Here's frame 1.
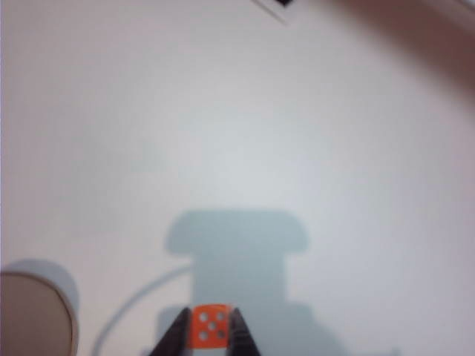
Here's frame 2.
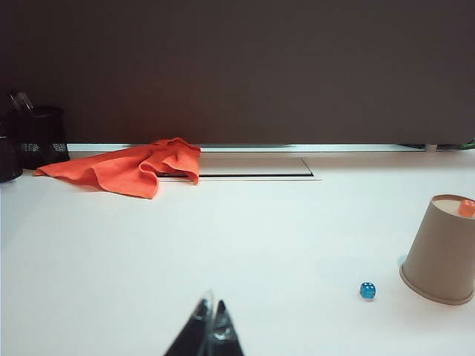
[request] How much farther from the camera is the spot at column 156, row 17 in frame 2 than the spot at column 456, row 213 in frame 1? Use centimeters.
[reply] 35.4 cm.
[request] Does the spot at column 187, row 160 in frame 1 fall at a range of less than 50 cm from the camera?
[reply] Yes.
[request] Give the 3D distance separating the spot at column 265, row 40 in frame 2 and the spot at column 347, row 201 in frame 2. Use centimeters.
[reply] 33.0 cm.
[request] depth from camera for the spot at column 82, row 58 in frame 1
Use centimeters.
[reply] 24.6 cm.
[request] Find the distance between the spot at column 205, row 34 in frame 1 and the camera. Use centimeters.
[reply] 26.7 cm.
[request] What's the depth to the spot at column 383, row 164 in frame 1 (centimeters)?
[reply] 24.3 cm.
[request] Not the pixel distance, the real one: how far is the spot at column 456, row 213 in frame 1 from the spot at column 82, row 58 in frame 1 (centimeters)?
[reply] 28.6 cm.
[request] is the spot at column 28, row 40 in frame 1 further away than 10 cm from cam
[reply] Yes.
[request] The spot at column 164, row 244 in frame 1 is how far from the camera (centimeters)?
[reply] 20.6 cm.
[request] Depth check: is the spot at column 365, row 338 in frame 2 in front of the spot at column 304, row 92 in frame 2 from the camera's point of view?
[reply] Yes.
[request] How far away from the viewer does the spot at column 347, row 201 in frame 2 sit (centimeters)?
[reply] 53.8 cm.
